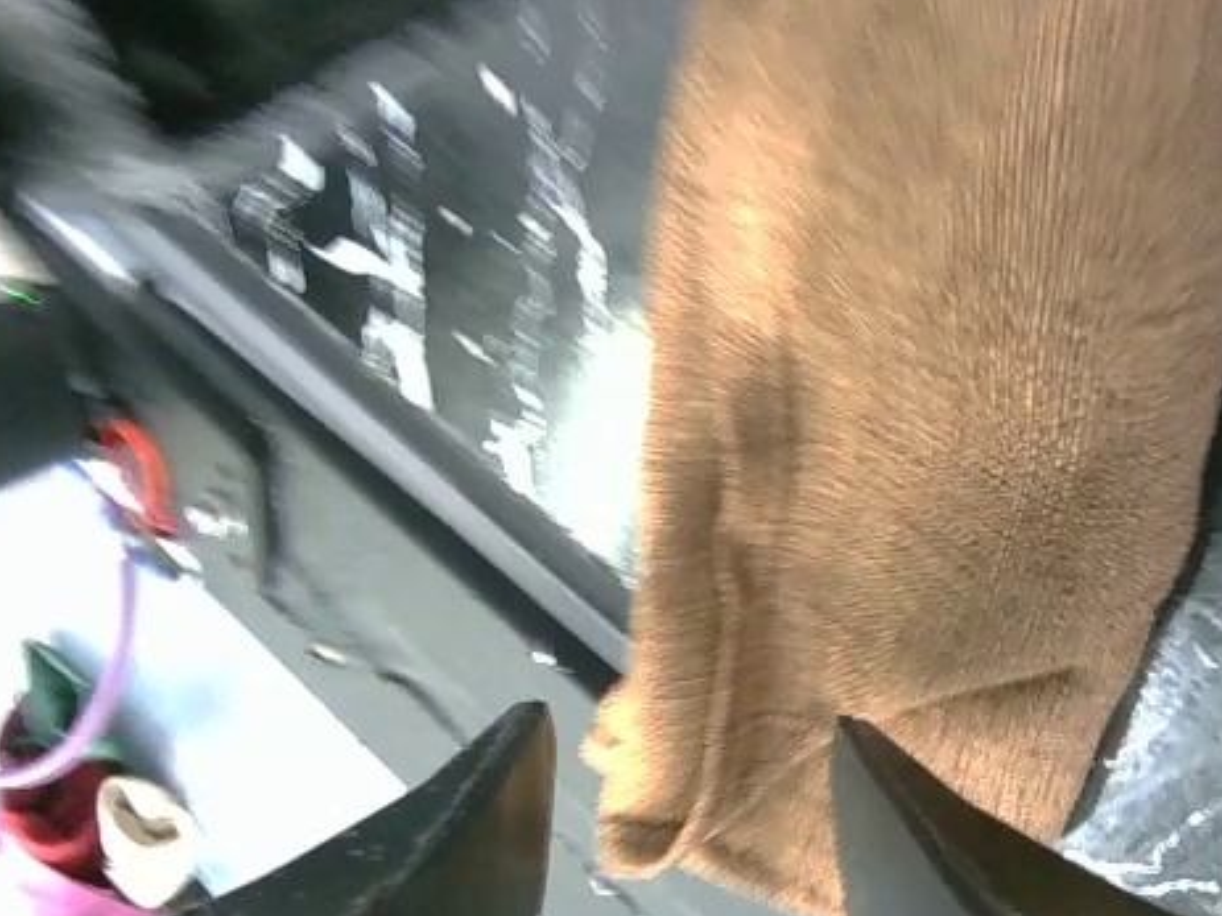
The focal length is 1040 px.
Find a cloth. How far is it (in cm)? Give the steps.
Location: (874, 537)
Edges: (655, 352), (1202, 471)
Size in the image = sqrt((1202 - 655)^2 + (471 - 352)^2) = 560 px
Real size: about 7.6 cm
Depth = focal length * real size / size in the image = 1040 * 7.6 / 560 = 14.1 cm
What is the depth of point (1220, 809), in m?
0.157
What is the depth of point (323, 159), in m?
0.218
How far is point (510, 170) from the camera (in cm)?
18.5
